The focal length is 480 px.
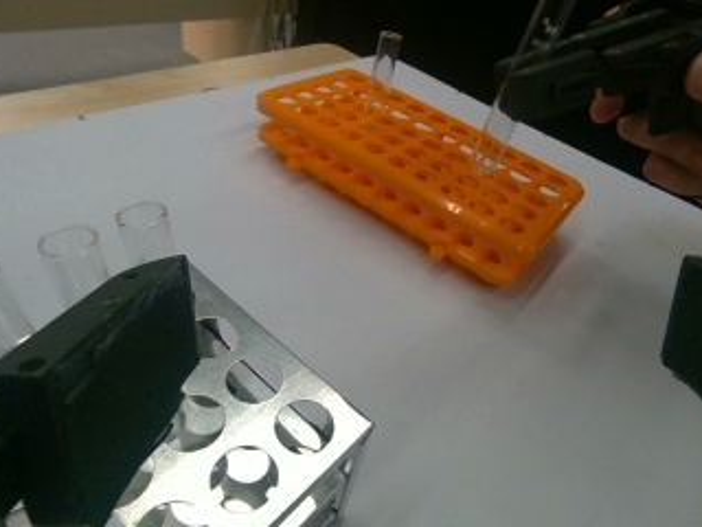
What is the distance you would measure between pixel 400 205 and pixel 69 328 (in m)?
0.293

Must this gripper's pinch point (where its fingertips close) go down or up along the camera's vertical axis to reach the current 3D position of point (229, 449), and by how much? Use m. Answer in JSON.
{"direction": "down", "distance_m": 0.052}

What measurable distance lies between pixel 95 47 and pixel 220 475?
2367mm

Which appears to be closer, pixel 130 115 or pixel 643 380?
pixel 643 380

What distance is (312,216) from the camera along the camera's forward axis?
0.354 metres

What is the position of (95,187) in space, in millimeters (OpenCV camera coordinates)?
(-176, -52, 338)

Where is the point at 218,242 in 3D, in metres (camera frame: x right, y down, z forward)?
(-0.086, -0.014, 0.317)

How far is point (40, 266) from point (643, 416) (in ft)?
1.168

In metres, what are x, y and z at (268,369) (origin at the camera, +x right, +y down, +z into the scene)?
(-0.028, 0.037, 0.168)

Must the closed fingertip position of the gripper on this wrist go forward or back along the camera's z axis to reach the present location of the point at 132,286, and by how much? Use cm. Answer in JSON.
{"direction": "back", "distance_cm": 3.5}

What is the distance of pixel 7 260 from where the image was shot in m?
0.279

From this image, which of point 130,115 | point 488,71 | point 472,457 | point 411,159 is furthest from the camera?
point 488,71

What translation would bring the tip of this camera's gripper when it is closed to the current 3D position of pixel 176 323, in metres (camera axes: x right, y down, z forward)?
(-0.046, 0.008, -0.029)

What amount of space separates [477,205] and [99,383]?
28.2 centimetres

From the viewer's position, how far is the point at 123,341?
68 millimetres

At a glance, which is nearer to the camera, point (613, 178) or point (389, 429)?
point (389, 429)

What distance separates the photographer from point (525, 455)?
236 millimetres

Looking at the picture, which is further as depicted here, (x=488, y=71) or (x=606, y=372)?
(x=488, y=71)

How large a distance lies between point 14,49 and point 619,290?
7.632 feet

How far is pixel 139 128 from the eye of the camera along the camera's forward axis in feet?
1.326

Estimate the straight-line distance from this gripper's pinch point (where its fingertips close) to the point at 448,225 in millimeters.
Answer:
232

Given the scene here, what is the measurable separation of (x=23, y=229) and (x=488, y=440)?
29.6 cm

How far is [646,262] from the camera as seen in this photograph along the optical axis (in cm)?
37.8

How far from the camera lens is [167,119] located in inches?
16.59

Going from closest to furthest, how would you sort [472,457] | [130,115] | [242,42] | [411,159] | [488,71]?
[472,457] → [411,159] → [130,115] → [488,71] → [242,42]

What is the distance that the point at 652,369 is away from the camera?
0.291m

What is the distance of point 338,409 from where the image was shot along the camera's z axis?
0.158 meters
